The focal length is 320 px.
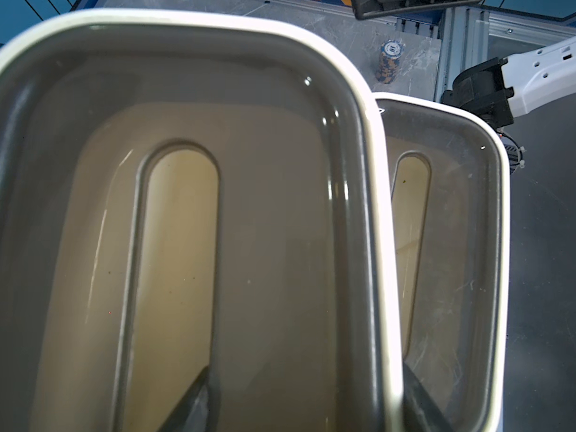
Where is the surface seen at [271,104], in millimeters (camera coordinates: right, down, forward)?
(-5, -30, 92)

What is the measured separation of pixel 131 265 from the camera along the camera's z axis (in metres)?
0.100

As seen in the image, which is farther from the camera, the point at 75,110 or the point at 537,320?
the point at 537,320

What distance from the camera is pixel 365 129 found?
0.083m

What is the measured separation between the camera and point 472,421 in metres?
0.172

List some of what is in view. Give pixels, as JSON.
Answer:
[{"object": "dark brown slotted lid", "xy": [442, 238]}]

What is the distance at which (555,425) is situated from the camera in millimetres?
409

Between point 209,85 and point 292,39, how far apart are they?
0.026m

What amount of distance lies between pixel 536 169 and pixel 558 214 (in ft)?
0.256

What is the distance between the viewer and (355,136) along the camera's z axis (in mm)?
84

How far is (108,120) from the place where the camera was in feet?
0.307

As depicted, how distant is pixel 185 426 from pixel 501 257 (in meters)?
0.198

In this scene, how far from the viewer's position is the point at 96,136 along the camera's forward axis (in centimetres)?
9.4

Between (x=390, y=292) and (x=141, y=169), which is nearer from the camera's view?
(x=390, y=292)

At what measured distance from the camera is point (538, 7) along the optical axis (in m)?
0.592

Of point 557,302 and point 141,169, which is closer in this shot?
point 141,169

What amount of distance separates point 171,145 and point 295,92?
0.131 ft

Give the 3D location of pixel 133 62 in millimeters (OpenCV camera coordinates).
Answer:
(-43, -40, 90)
